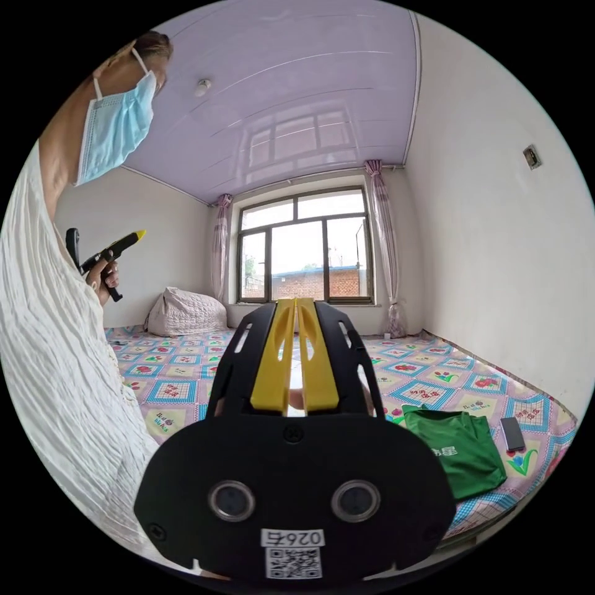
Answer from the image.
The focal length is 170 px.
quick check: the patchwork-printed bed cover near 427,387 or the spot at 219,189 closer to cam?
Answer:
The nearer one is the patchwork-printed bed cover near 427,387.
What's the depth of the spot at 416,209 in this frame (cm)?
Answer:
It's 179 cm away.
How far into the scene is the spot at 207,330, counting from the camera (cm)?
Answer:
The depth is 234 cm.
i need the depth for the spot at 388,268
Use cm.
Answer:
It's 193 cm away.
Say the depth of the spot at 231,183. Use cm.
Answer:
Depth: 244 cm.
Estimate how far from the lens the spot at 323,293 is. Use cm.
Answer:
About 257 cm from the camera.
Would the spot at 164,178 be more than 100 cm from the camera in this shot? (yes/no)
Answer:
Yes
